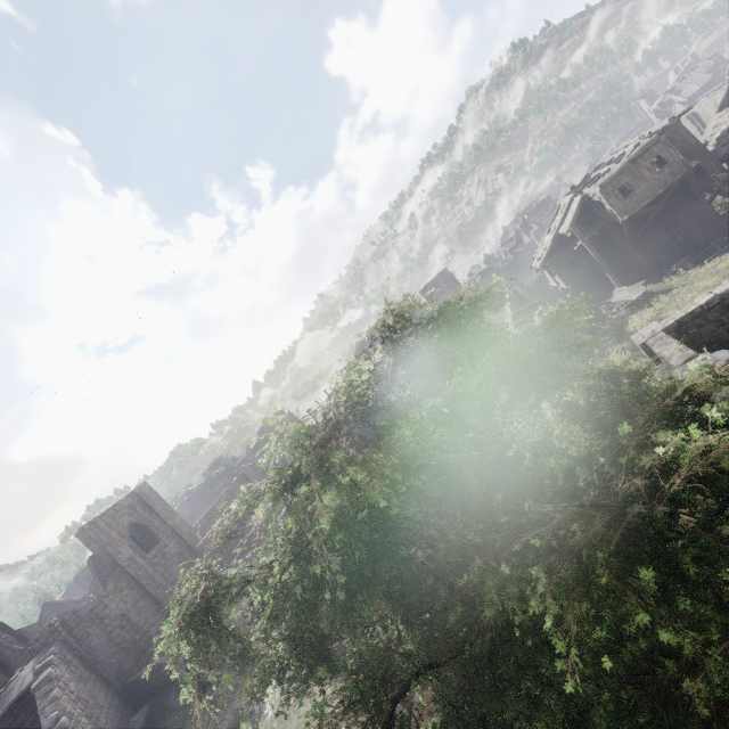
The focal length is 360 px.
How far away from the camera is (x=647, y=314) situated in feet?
77.7

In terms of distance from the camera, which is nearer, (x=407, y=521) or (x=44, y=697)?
(x=407, y=521)

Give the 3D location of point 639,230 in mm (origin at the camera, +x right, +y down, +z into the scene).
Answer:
(21332, -10379, 28266)

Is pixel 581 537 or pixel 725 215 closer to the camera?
pixel 581 537

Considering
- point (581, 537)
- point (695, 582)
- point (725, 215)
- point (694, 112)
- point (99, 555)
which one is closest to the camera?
point (581, 537)

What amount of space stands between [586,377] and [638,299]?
24.9 metres

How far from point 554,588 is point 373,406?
73.4 inches

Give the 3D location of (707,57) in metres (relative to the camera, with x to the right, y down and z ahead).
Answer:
(69.55, -62.16, 73.81)

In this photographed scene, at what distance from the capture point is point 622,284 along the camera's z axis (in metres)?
32.6

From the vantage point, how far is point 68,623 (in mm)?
23328

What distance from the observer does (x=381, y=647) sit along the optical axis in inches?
189

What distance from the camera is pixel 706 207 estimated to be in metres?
26.8

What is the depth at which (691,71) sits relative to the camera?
7675 centimetres

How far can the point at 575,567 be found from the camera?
2.50 m

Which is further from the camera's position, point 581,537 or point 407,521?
point 407,521

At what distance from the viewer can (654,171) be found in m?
25.3

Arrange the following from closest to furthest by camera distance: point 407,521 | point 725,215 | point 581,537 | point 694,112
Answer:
point 581,537 → point 407,521 → point 725,215 → point 694,112

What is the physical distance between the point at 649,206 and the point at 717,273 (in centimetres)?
727

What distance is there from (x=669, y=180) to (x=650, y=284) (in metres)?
7.14

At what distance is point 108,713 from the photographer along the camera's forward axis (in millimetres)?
20312

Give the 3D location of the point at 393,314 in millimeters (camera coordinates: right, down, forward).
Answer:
(463, -789, 5805)

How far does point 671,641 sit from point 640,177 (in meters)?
32.7

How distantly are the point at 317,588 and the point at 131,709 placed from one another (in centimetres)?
3009
